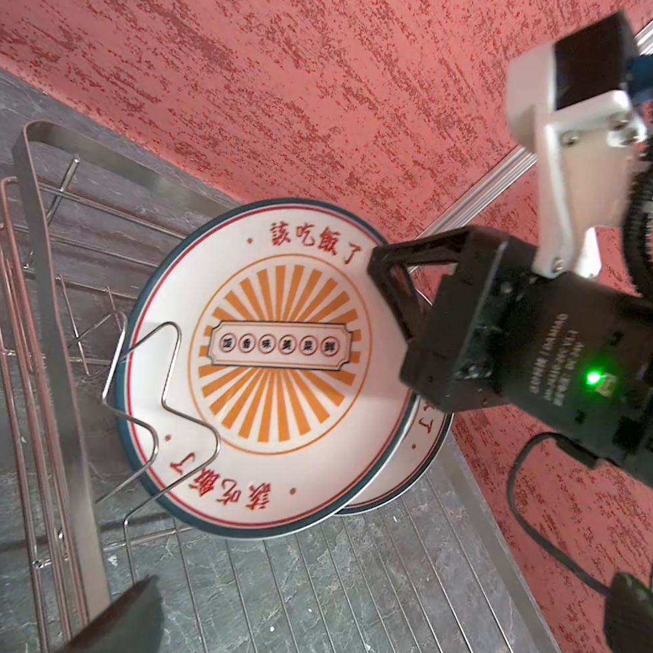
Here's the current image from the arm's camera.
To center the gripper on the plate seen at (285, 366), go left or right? left
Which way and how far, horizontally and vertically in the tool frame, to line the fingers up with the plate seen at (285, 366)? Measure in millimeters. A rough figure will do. 53mm left / 36mm down
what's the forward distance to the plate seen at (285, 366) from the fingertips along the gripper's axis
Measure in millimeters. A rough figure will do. 161mm
